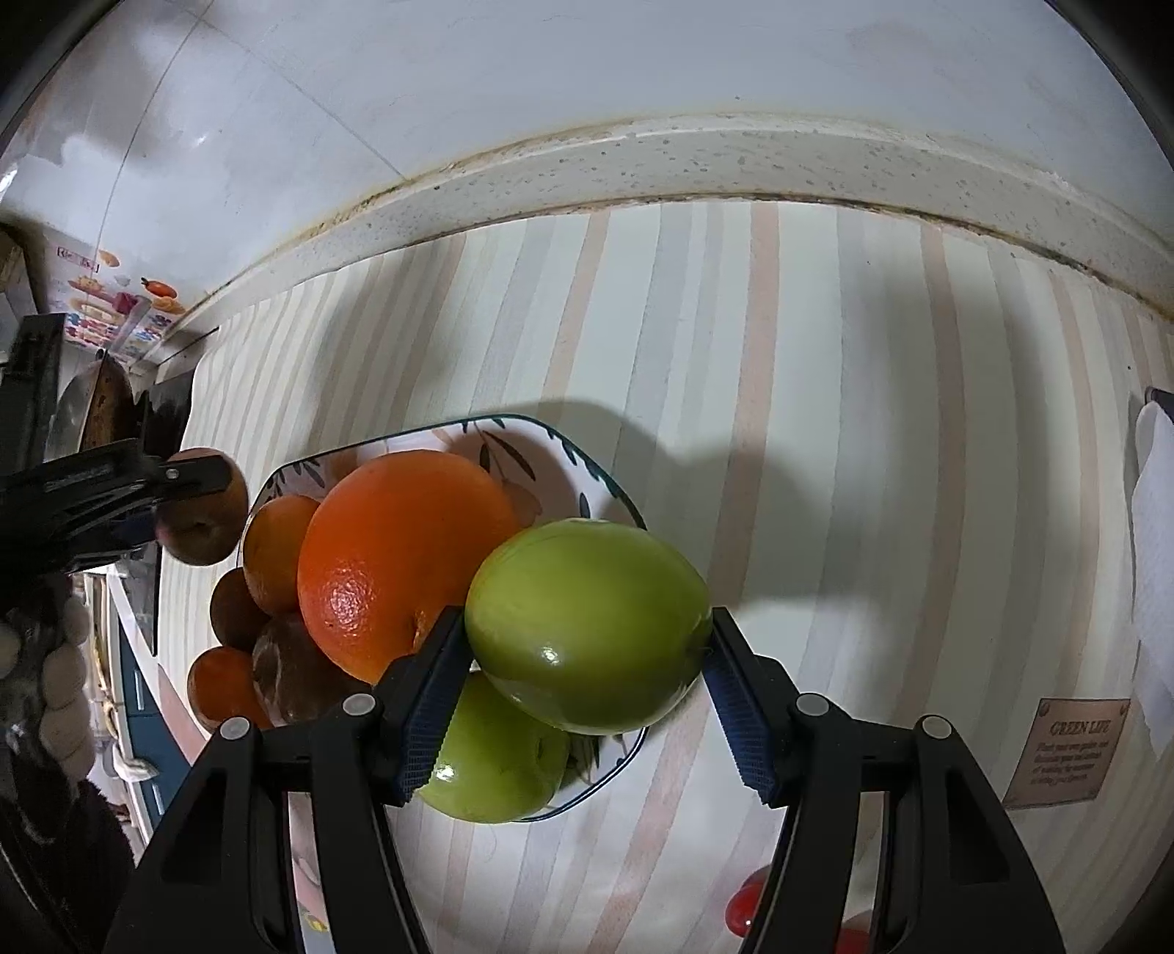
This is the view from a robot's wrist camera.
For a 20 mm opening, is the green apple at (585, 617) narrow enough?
No
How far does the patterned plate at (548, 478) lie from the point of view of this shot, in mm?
Around 165 mm
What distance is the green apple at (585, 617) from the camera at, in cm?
Around 8.8 cm
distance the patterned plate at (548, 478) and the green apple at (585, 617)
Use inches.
Around 3.3 in
